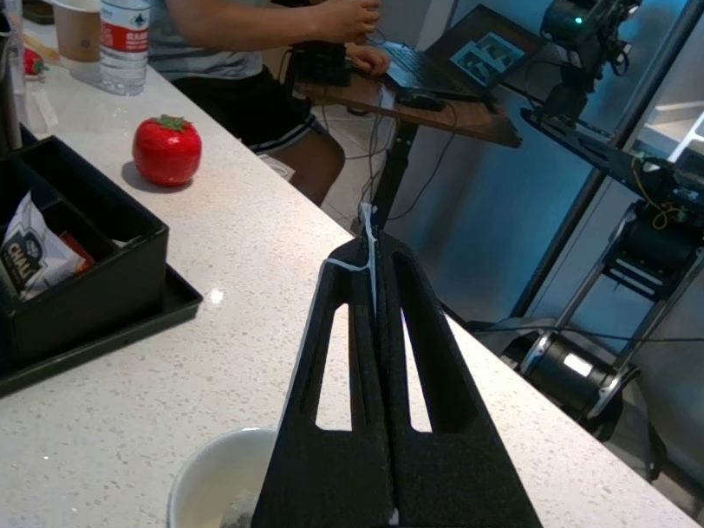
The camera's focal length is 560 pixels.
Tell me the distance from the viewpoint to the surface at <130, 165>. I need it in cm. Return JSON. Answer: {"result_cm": 64.3}
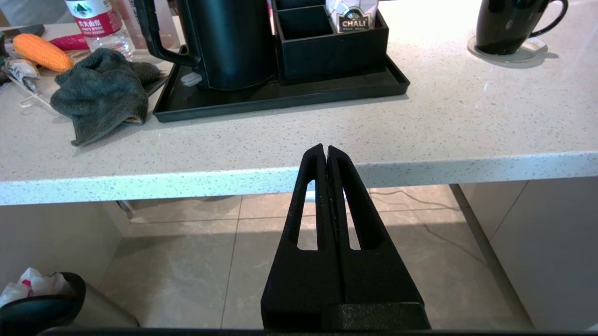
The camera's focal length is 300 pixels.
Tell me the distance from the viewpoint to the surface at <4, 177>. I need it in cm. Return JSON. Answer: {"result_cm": 35.8}
